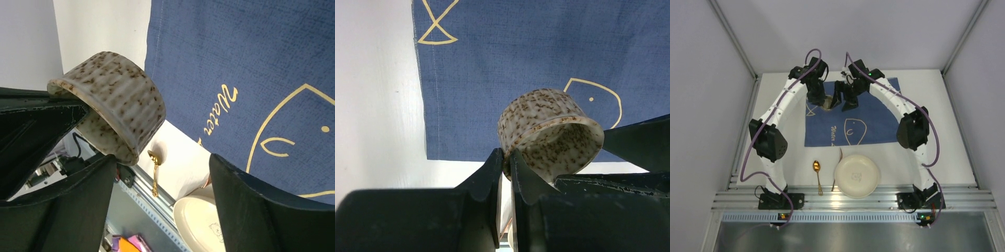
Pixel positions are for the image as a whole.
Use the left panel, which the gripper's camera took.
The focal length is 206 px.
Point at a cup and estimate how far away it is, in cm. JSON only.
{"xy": [112, 99], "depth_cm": 10.4}
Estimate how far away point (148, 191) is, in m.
0.527
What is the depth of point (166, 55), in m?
0.302
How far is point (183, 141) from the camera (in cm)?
35.9
